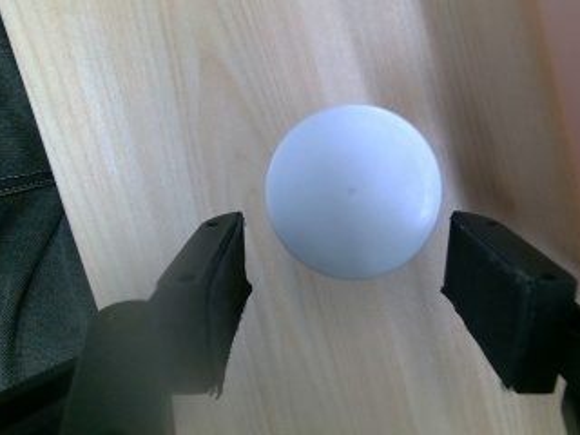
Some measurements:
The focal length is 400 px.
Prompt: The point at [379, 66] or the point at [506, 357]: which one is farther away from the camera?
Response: the point at [379, 66]

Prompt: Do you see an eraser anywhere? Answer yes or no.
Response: no

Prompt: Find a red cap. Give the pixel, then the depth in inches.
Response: This image doesn't seem to have a red cap in it.

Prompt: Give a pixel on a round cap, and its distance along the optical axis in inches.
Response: [354, 189], 3.6 in

